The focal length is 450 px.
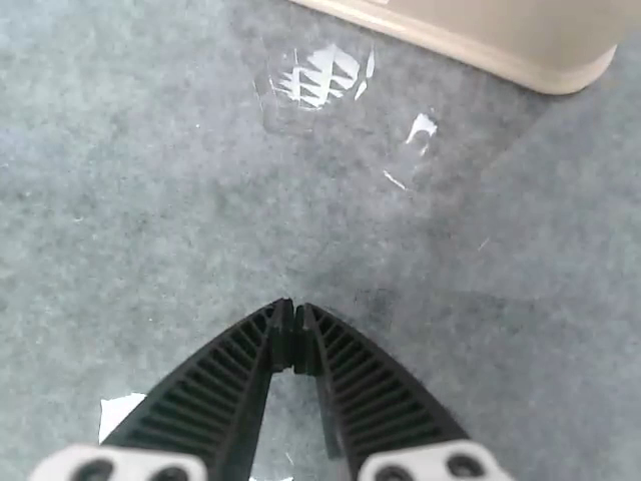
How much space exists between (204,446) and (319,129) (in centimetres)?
10.6

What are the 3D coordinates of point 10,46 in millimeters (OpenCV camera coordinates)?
(-114, -69, 160)

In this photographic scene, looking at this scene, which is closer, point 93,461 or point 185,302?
point 93,461

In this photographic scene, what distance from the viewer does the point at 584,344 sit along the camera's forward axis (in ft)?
0.465

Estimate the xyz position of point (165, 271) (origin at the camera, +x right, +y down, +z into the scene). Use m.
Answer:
(-0.053, 0.010, 0.147)

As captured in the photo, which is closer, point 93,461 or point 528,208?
point 93,461

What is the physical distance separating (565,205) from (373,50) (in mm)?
83

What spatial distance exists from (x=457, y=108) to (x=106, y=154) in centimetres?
12.0

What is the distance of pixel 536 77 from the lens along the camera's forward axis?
14.8 cm

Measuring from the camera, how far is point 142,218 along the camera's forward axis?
0.150 m

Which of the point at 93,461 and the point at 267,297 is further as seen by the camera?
the point at 267,297

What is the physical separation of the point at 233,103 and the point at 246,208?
37mm

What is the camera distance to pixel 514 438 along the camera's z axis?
0.452 feet

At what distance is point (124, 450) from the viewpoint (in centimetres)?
7.5

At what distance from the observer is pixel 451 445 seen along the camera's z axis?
7.7 centimetres

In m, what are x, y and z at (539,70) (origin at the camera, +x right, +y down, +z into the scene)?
(0.067, -0.055, 0.146)

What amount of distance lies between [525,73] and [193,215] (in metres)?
0.118

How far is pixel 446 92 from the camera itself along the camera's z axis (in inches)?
6.11

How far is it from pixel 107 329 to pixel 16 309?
1.22 inches

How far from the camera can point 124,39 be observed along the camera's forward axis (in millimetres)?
160

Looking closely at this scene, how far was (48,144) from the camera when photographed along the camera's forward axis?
0.154 m
